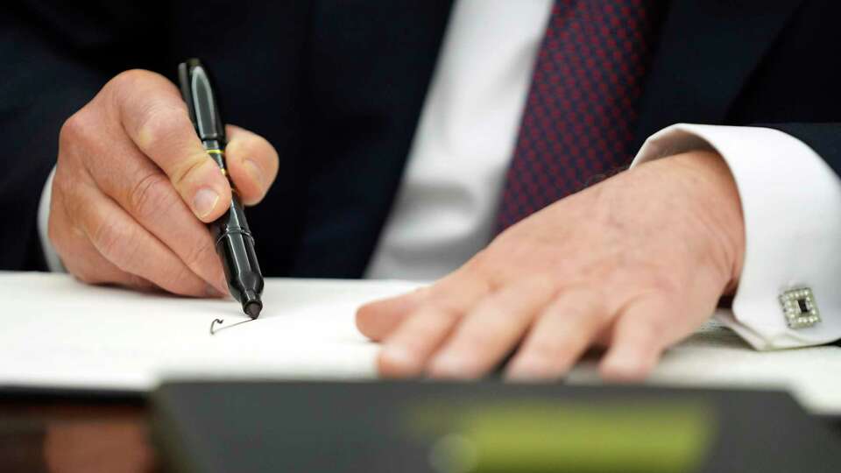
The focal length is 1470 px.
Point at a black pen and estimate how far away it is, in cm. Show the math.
Pixel: (234, 217)
Edge pixels: (192, 60), (253, 317)
Apparent size = √((253 − 192)² + (317 − 60)²) = 264 px
True size ≈ 12.3 cm
Depth = focal length × true size ÷ apparent size = 1470 × 12.3 ÷ 264 = 68.5 cm
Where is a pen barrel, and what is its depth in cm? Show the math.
Pixel: (235, 242)
Edge pixels: (214, 140), (247, 303)
Apparent size = √((247 − 214)² + (303 − 140)²) = 166 px
True size ≈ 7.6 cm
Depth = focal length × true size ÷ apparent size = 1470 × 7.6 ÷ 166 = 67.3 cm
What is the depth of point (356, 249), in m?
0.865
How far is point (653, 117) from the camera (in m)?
0.799
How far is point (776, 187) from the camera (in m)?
0.632
